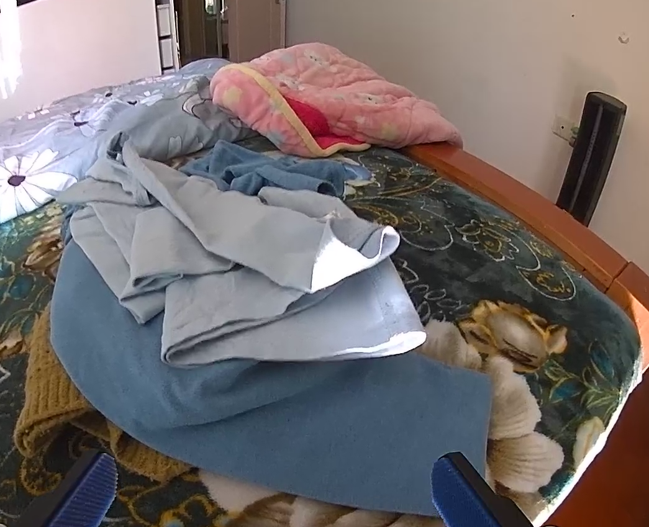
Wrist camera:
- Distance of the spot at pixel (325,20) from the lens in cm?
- ~228 cm.
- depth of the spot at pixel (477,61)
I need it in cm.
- ~155 cm.
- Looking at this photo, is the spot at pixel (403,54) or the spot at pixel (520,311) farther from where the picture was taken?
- The spot at pixel (403,54).
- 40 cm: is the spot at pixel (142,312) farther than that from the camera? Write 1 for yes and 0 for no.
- 0
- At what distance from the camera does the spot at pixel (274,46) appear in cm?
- ~277 cm.
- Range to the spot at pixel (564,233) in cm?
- ~50 cm.
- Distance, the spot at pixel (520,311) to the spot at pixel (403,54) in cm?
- ~201 cm.
